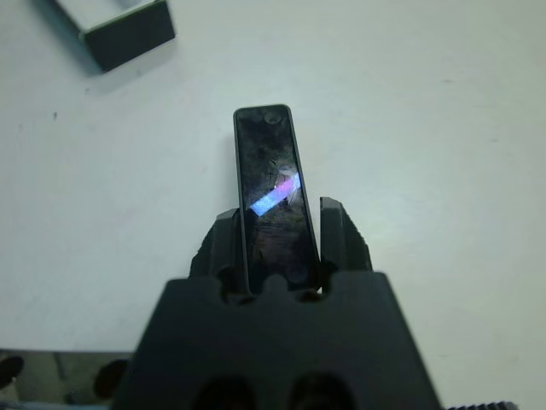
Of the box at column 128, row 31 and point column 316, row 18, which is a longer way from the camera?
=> Point column 316, row 18
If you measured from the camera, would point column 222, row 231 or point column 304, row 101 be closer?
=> Point column 222, row 231
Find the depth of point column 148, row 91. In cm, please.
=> 14.2 cm
